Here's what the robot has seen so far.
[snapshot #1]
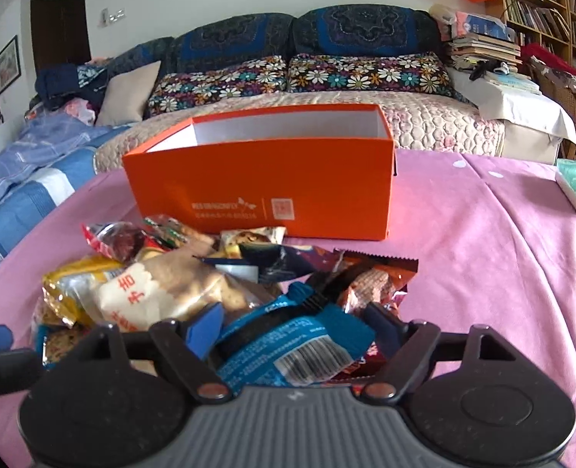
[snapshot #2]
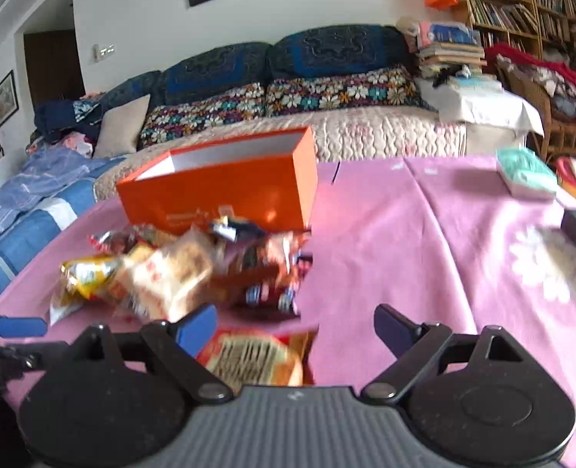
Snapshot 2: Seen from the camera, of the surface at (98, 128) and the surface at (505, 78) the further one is the surface at (98, 128).
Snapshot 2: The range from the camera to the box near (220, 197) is 35.2 cm.
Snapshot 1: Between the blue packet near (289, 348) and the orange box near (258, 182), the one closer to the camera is the blue packet.
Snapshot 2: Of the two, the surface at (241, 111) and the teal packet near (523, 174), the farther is the surface at (241, 111).
